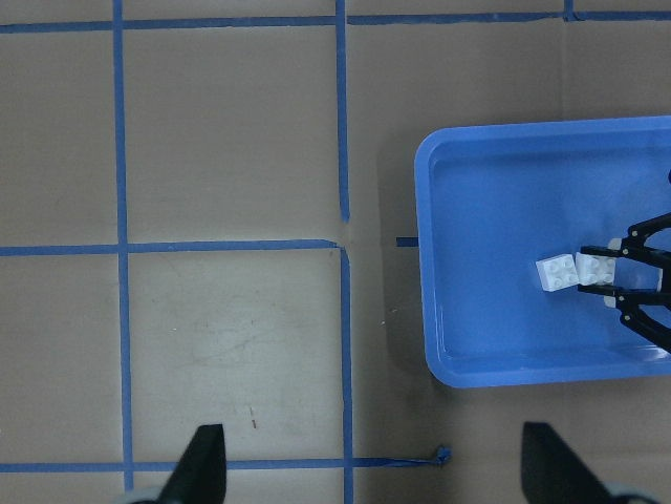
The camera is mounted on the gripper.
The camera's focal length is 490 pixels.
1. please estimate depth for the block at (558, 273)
I'd say 50.8 centimetres.
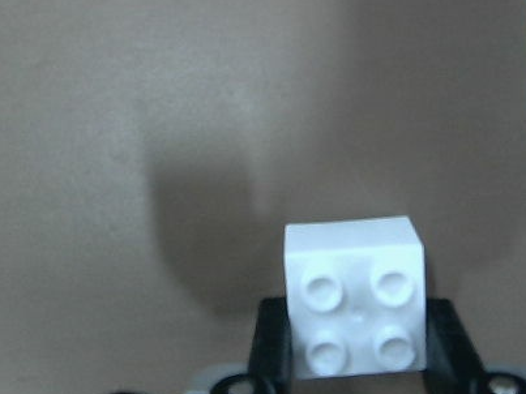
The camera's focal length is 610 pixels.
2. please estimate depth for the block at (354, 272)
I'd say 14.4 centimetres.
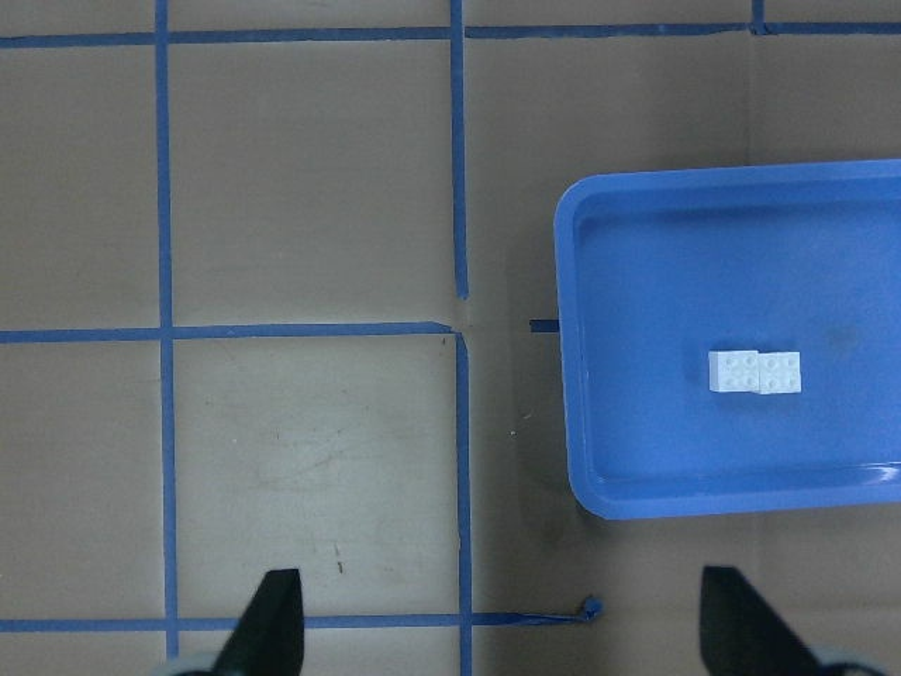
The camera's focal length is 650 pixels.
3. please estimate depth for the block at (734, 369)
I'd say 51.4 centimetres.
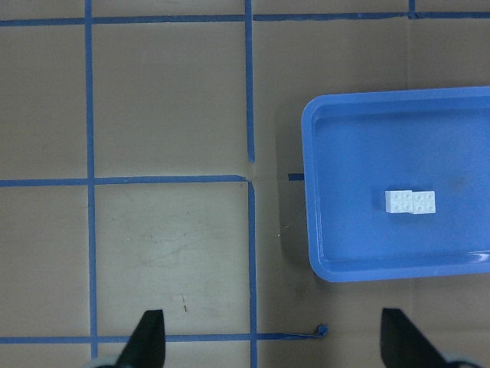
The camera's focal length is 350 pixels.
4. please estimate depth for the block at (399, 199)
I'd say 51.5 centimetres.
